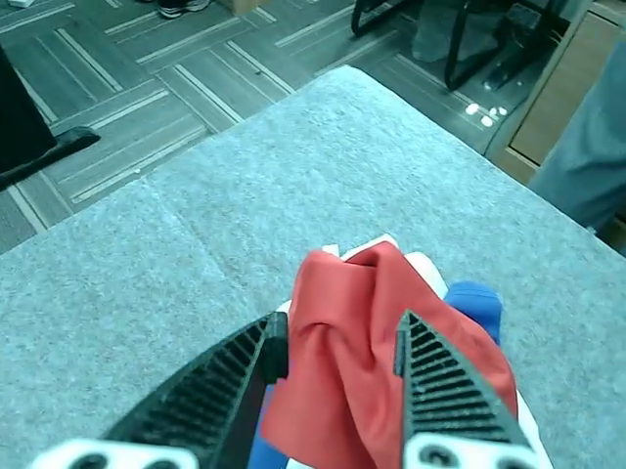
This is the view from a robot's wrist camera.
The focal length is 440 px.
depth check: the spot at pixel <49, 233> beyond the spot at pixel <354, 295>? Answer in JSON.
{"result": true}

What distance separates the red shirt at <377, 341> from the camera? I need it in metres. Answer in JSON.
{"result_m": 0.239}

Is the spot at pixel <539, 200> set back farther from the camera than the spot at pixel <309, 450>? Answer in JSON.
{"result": true}

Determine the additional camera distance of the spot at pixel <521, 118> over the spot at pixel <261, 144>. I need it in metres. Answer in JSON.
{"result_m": 0.594}

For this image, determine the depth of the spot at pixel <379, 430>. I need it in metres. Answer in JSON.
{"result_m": 0.226}

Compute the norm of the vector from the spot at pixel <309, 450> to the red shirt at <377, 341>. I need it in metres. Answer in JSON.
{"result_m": 0.066}

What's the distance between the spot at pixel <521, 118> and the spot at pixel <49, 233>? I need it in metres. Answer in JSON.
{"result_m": 1.018}

